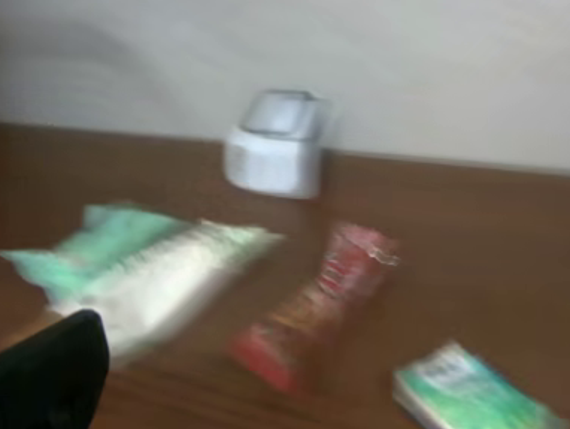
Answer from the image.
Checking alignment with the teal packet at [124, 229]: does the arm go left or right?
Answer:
Left.
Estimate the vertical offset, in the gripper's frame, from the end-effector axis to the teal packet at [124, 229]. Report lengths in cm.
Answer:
16.8 cm down.
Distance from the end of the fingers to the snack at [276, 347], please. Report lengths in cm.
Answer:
~25.3 cm.
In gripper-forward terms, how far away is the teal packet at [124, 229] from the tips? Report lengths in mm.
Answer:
~299 mm.
